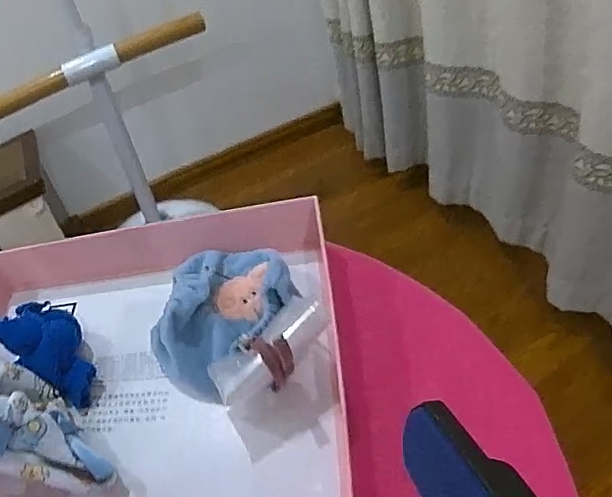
(1) Range to the point at (305, 323) in cm?
Solution: 29.0 cm
(2) Range to the point at (579, 1) in cm?
Solution: 74.4 cm
(3) Range to the point at (521, 387) in cm?
Solution: 28.9 cm
(4) Range to the point at (486, 470) in cm?
Solution: 8.6 cm
(5) Range to the point at (165, 334) in cm?
Solution: 31.9 cm
